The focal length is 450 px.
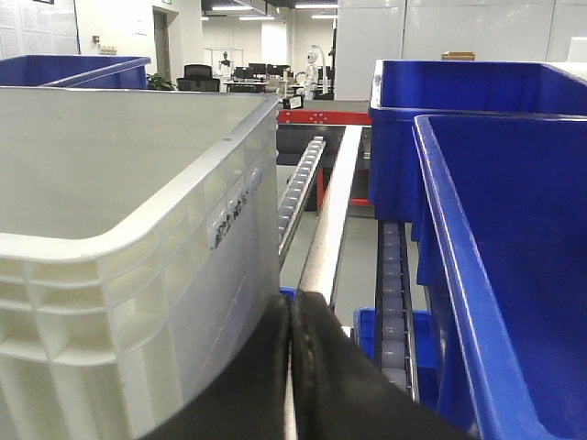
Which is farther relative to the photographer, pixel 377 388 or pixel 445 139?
pixel 445 139

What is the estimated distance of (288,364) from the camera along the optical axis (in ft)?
0.277

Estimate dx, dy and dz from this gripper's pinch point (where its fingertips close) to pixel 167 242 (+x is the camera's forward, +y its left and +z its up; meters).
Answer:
(0.079, 0.055, 0.014)

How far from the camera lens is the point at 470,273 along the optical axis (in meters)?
0.233

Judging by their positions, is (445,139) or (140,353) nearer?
(140,353)

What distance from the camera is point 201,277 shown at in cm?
25.6

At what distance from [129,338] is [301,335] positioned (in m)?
0.101

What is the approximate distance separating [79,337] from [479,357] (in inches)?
6.22

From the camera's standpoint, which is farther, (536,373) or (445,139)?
(445,139)

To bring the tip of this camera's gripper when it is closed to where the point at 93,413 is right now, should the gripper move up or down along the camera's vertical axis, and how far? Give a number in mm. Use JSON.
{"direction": "down", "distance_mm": 58}

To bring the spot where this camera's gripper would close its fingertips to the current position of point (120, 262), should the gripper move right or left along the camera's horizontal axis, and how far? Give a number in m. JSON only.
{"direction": "left", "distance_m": 0.063}

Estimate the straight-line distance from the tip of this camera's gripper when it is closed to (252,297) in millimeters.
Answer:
256

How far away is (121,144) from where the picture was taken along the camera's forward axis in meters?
0.453

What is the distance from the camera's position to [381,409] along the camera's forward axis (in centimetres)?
7.1

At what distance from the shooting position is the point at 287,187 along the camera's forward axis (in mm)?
833

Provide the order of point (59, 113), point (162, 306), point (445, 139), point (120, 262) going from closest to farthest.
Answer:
point (120, 262) → point (162, 306) → point (59, 113) → point (445, 139)

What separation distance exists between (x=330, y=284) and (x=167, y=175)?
0.208m

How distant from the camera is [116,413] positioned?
190 millimetres

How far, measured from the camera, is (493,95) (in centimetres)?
97.8

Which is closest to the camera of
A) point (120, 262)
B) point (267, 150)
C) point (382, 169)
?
point (120, 262)

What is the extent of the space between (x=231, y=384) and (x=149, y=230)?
11.3 cm

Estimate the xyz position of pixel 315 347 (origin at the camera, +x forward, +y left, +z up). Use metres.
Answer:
(0.095, -0.004, -0.030)

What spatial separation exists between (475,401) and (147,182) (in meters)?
0.376

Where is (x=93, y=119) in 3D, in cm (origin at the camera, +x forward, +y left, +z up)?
(45.1, 19.7, 8.4)

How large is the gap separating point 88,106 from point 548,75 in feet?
2.827

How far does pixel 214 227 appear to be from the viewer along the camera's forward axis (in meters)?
0.271

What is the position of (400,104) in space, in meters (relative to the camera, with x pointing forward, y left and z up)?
(0.988, -0.231, 0.219)
